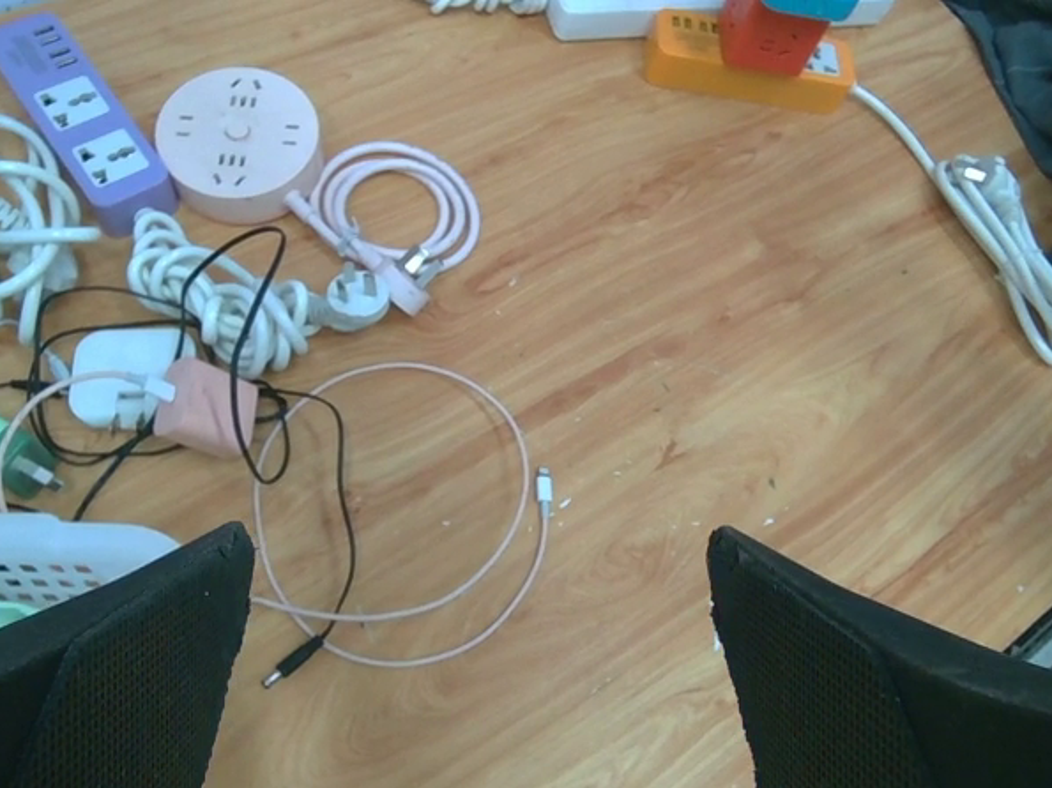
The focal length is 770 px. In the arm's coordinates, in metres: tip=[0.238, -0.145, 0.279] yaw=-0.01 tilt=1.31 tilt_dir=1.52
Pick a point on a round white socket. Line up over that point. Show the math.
Round white socket: pixel (237, 119)
Going straight down, the gripper lands at: (411, 686)
Gap right in the image ~ -0.128 m
Gap up in the image ~ 0.330 m
Image right, in the arm's axes = (cos(yaw), sin(yaw)) = (cos(-0.01), sin(-0.01)) = (1.000, -0.010)
Image up, in the arm's axes = (-sin(yaw), cos(yaw)) = (0.010, 1.000)
Move = gap right * image right + gap up * image up = -0.128 * (1.000, -0.010) + 0.330 * (0.010, 1.000) = (-0.125, 0.331) m
Target = tip + move = (0.238, -0.145) + (-0.125, 0.331) = (0.113, 0.186) m
Length of the move = sqrt((-0.125)**2 + 0.331**2) = 0.354 m
Already lined up (within 0.02 m)? 0.354 >= 0.02, so no
